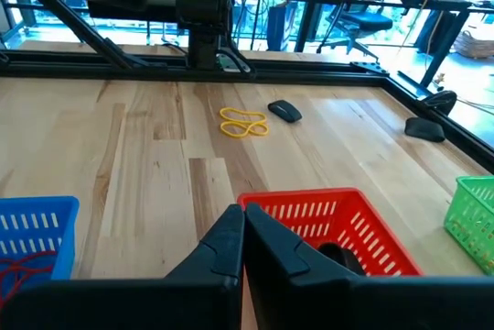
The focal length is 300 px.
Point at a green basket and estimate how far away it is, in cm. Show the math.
Pixel: (475, 216)
Opposite edges: (474, 177), (474, 259)
Size in the image = 259 - 177 = 82 px
Real size ~ 7.9 cm
Depth = focal length * real size / size in the image = 300 * 7.9 / 82 = 28.9 cm
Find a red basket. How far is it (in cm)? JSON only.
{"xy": [331, 215], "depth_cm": 26.9}
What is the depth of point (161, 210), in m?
0.30
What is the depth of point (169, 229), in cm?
27.9
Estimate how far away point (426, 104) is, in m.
0.50
